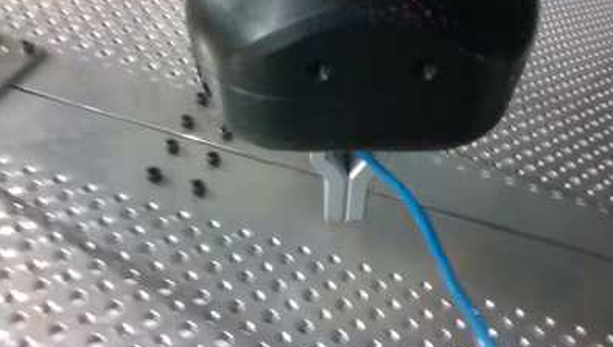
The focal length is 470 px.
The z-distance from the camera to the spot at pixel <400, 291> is 29 centimeters.
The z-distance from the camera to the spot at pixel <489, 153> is 41 centimeters.
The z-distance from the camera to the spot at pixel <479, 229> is 34 centimeters.
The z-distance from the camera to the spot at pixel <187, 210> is 31 centimeters.
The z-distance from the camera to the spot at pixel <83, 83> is 37 centimeters.
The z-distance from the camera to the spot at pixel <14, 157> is 31 centimeters.
